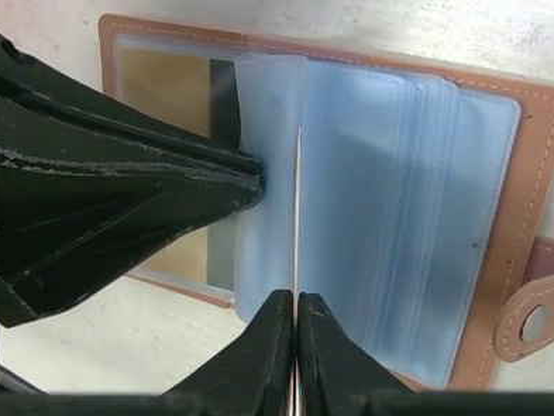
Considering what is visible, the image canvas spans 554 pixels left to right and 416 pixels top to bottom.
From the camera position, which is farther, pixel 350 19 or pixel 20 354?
pixel 20 354

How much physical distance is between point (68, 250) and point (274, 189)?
0.067 m

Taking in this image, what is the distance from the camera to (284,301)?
0.440 ft

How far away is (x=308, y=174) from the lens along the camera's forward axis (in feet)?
0.584

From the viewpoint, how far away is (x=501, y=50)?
14.6 centimetres

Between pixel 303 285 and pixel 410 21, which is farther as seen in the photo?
pixel 303 285

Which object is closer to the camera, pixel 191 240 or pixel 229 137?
pixel 229 137

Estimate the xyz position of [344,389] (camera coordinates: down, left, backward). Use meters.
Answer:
(0.027, -0.010, -0.080)

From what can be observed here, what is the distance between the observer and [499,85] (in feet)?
0.481

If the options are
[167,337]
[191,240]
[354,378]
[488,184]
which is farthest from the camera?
[167,337]

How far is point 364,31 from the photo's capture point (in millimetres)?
163

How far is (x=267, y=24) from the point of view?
17.8 centimetres

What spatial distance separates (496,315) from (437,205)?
0.126ft

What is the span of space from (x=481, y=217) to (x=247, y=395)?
101 mm

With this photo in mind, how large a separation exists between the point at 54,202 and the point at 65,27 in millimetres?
102

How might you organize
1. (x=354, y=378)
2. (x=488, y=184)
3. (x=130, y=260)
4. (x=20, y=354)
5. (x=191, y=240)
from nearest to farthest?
(x=354, y=378)
(x=488, y=184)
(x=130, y=260)
(x=191, y=240)
(x=20, y=354)

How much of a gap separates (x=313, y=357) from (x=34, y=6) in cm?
19.7

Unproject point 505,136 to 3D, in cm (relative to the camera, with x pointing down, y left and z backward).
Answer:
(-1.9, -6.1, -14.6)

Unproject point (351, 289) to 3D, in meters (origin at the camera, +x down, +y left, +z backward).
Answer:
(0.027, -0.025, -0.181)

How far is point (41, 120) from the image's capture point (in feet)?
0.442

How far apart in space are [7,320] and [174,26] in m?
0.109

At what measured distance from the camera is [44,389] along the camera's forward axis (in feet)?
1.021

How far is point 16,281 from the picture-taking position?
15.1cm
